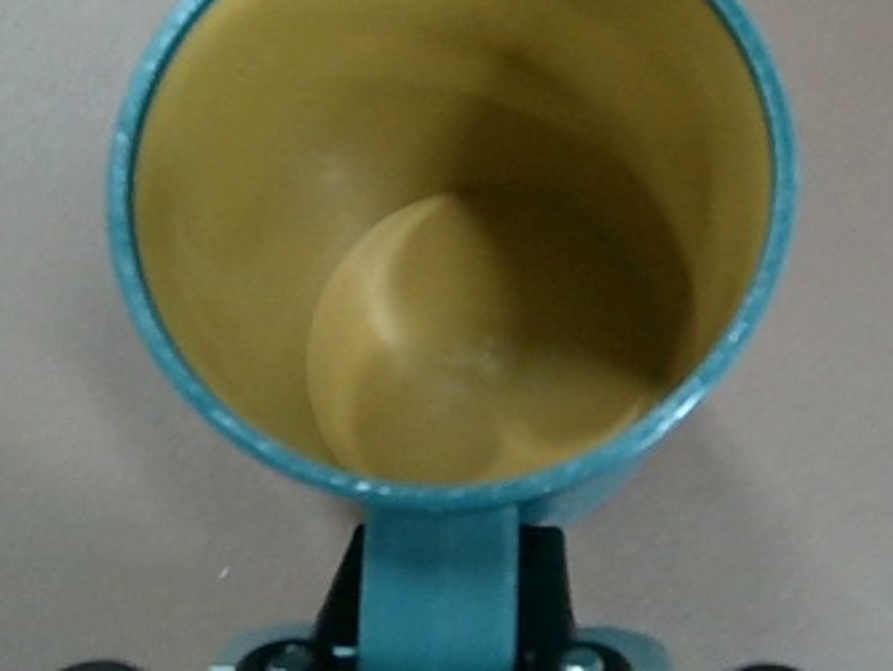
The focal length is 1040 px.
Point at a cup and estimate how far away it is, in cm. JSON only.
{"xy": [455, 156], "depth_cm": 18.2}
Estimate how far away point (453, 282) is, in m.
0.192
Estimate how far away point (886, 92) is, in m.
0.254
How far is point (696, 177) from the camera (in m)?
0.152
